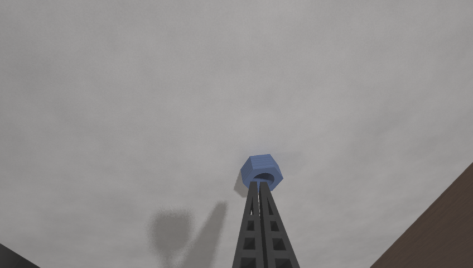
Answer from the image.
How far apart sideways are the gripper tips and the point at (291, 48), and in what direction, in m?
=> The side offset from the fingertips to the point at (291, 48) works out to 0.021 meters to the right.
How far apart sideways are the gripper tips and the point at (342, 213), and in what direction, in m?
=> The side offset from the fingertips to the point at (342, 213) works out to 0.126 meters to the right.
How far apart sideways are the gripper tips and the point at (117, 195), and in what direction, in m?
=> The side offset from the fingertips to the point at (117, 195) works out to 0.131 meters to the left.
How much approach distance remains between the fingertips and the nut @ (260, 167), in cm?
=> The forward distance from the fingertips along the gripper's pointing direction to the nut @ (260, 167) is 3.8 centimeters.
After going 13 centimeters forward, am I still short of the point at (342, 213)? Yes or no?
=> No
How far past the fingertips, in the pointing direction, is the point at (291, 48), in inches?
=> Depth-wise, along the approach, the point at (291, 48) lies in front of the fingers by 2.4 inches.
